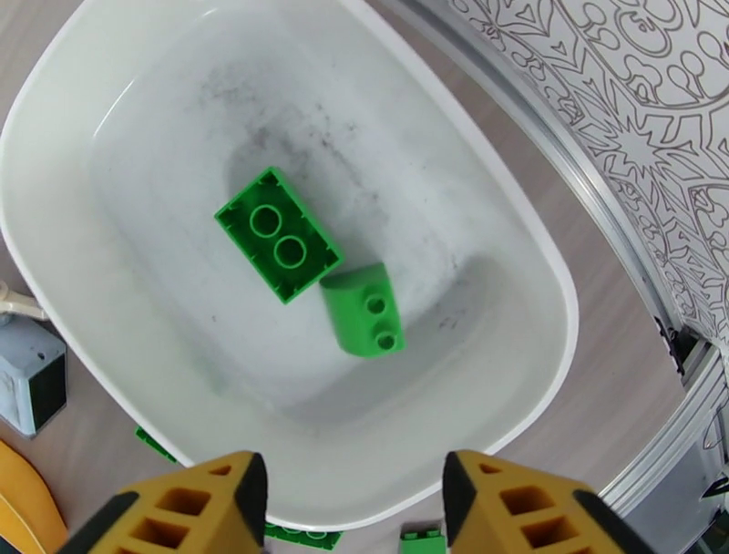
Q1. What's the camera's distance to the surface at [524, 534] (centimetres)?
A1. 5.5 centimetres

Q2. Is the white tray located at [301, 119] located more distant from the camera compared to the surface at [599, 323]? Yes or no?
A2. no

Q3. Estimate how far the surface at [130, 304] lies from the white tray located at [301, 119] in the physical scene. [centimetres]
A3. 11.5 centimetres

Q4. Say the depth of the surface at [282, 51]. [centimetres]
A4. 14.6 centimetres

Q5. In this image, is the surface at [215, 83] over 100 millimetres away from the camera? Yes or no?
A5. yes

